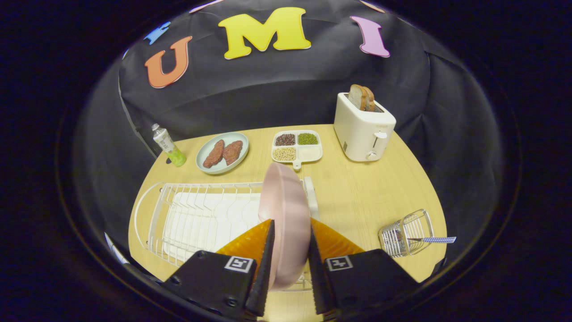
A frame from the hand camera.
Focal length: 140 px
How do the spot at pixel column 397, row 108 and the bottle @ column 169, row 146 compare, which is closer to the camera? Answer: bottle @ column 169, row 146
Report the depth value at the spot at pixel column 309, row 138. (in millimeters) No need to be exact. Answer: 485
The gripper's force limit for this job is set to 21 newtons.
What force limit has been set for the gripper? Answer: 21 newtons
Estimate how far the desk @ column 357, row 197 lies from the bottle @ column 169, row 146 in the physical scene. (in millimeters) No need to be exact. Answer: 613
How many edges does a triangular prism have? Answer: A triangular prism has nine edges.
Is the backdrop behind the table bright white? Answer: No, it's dark.
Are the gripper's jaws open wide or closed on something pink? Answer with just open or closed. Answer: Closed
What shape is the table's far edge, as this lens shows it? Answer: It looks like a gently curved line.
